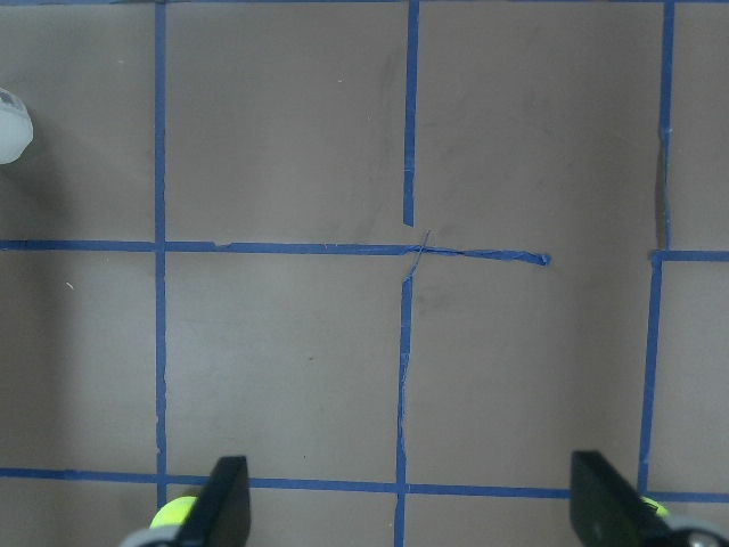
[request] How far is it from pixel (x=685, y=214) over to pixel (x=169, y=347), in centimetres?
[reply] 52.7 centimetres
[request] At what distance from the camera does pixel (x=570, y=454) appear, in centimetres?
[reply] 53.7 centimetres
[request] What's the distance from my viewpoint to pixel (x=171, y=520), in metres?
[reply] 0.502 metres
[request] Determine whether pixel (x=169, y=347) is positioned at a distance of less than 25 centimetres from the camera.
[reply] no
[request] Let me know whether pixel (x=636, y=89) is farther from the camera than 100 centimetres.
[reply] no
